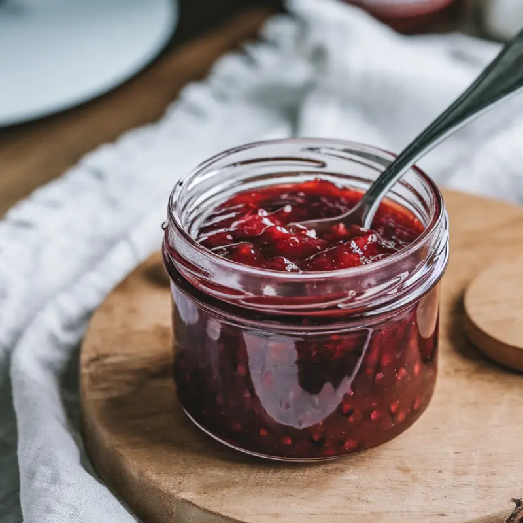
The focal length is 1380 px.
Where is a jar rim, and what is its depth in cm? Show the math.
Location: (309, 274)
Edge pixels: (168, 213), (443, 220)
Size in pixels = √((443 − 168)² + (220 − 213)²) = 275 px
Physical size ≈ 7.8 cm
Depth = focal length × physical size ÷ size in pixels = 1380 × 7.8 ÷ 275 = 39.1 cm
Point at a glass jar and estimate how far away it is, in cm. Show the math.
Location: (304, 320)
Edge pixels: (282, 141), (320, 456)
Size in pixels = √((320 − 282)² + (456 − 141)²) = 317 px
Physical size ≈ 9.2 cm
Depth = focal length × physical size ÷ size in pixels = 1380 × 9.2 ÷ 317 = 40.1 cm
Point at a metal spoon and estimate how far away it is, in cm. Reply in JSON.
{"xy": [469, 106], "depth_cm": 43.6}
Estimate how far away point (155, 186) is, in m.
0.576
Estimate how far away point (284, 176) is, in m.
0.461
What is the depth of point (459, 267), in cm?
49.3
